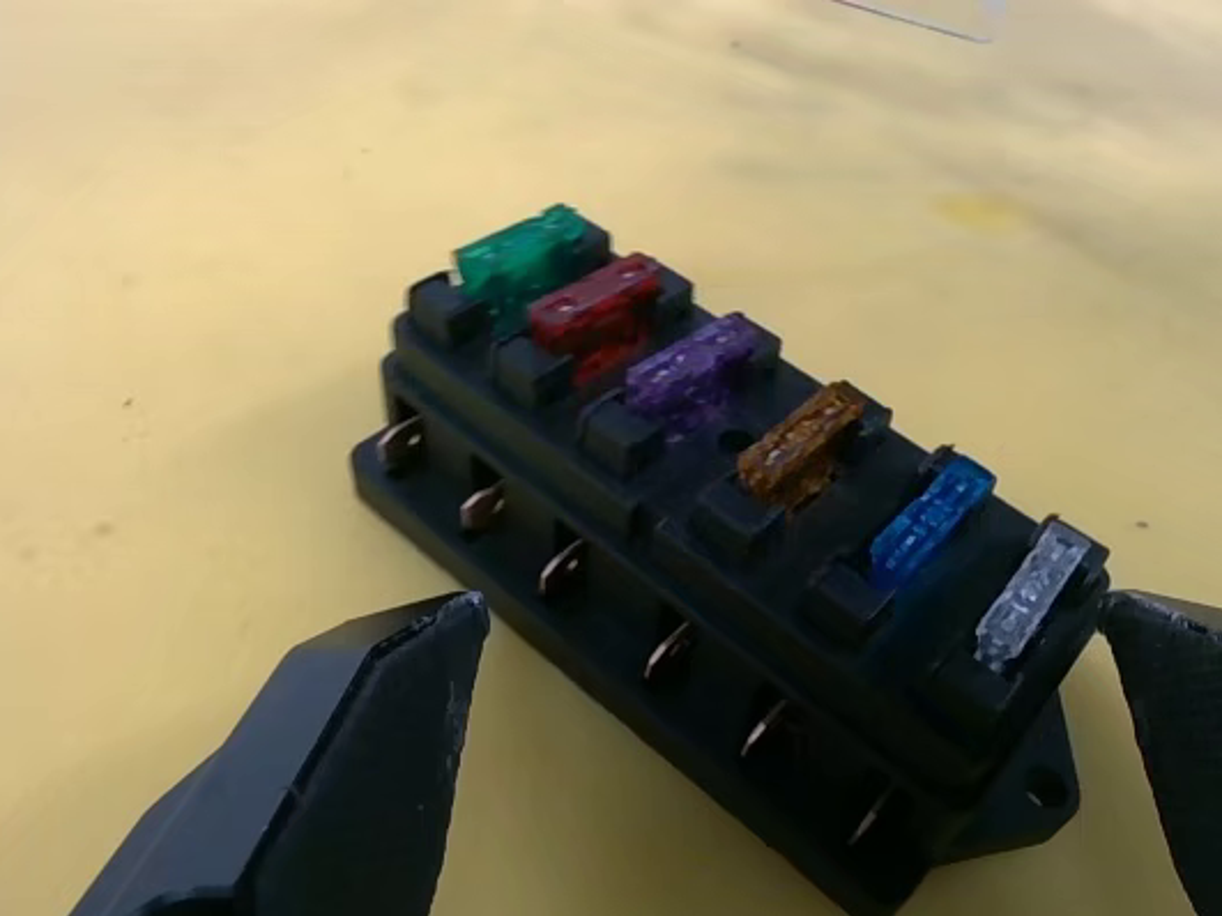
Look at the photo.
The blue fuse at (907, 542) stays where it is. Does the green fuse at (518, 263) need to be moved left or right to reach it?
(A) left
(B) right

B

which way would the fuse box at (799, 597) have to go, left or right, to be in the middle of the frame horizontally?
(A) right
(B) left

B

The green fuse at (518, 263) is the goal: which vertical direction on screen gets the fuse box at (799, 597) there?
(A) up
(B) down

A

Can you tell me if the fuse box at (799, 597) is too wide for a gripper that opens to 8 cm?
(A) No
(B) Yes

A

